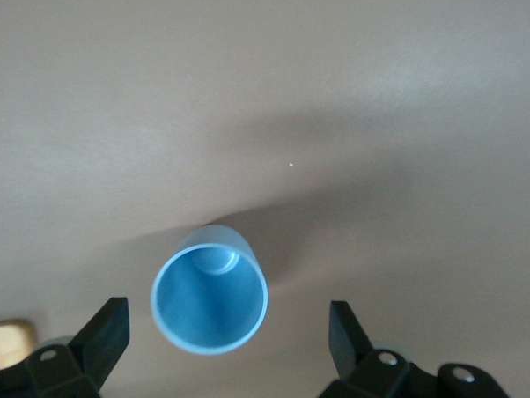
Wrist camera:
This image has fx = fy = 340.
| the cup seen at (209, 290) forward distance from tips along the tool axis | 14.5 centimetres. |
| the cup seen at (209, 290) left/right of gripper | Left. |
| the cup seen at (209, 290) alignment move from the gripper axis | Left: 2.8 centimetres and down: 4.2 centimetres. |
